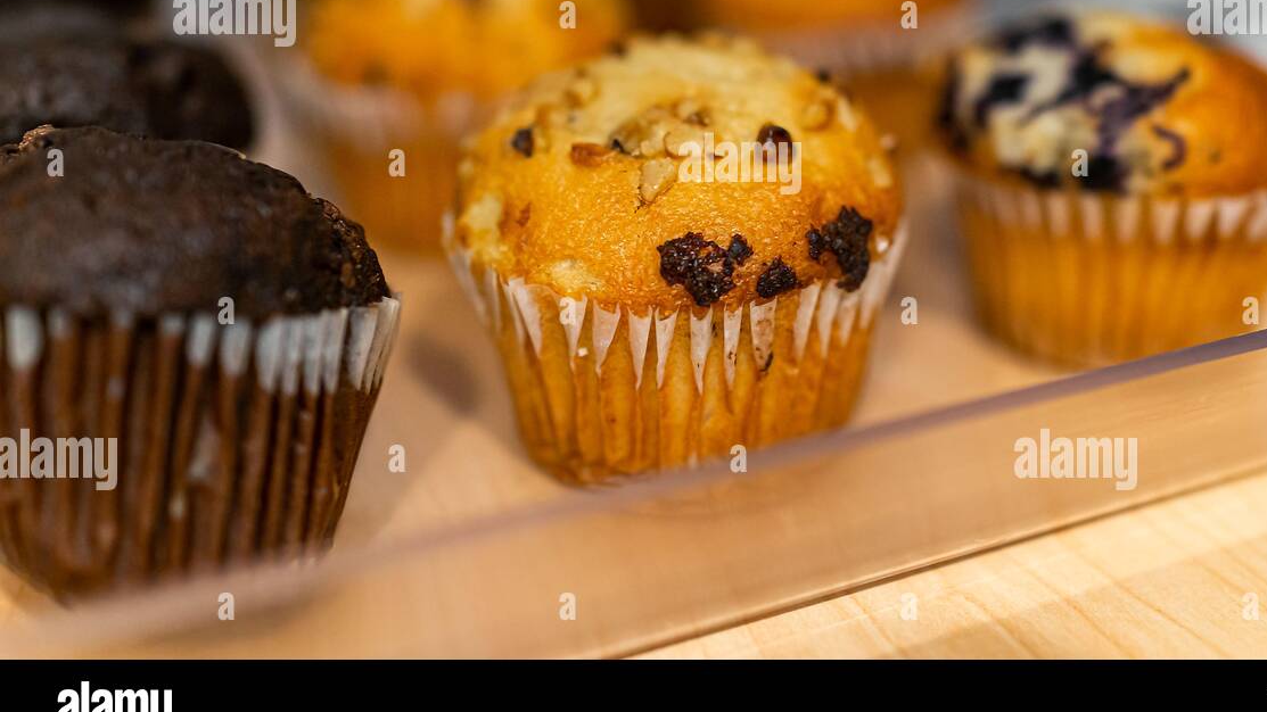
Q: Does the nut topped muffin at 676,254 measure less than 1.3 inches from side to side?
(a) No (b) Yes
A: a
